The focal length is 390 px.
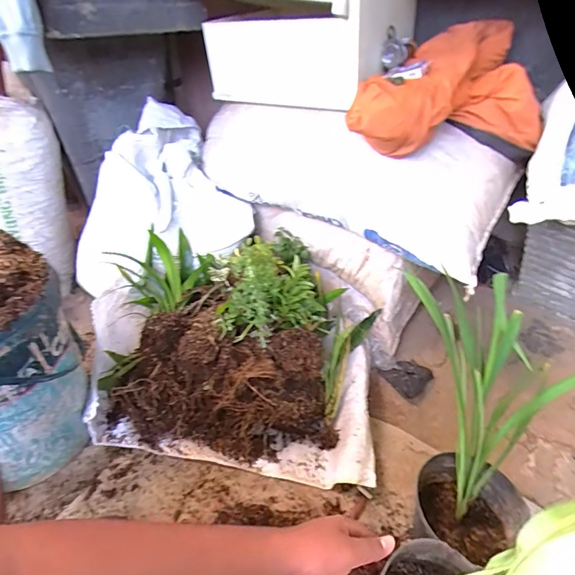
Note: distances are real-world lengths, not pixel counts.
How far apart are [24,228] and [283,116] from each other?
77.7 cm

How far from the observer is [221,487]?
746 mm

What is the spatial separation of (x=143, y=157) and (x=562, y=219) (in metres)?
1.01

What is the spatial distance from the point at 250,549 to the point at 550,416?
891mm

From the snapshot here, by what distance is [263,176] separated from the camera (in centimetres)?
122.1

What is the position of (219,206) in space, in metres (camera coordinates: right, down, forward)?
(-0.196, -0.233, 1.112)

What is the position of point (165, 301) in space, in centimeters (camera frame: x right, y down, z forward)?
(-30.3, 3.4, 96.1)

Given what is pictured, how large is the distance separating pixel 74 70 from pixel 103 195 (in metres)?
0.32

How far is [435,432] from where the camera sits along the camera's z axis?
90.1cm

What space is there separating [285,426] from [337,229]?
50.4 cm

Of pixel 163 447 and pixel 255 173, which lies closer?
pixel 163 447

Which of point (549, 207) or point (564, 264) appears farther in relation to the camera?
point (564, 264)

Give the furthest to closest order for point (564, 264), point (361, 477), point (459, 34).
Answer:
point (564, 264), point (459, 34), point (361, 477)

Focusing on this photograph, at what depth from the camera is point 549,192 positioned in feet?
2.64

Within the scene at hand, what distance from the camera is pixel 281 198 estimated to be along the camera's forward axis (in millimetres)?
1261

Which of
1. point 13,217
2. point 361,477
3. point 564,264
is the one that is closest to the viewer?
point 361,477

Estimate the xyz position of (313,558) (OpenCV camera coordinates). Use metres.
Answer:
(0.026, 0.272, 0.388)

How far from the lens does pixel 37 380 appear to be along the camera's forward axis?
641mm

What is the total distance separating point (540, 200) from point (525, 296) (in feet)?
1.94

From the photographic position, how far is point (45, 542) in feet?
0.98

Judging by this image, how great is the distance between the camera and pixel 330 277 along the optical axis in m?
1.11

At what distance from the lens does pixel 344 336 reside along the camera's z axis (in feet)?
3.06

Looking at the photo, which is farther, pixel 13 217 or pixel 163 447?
pixel 13 217
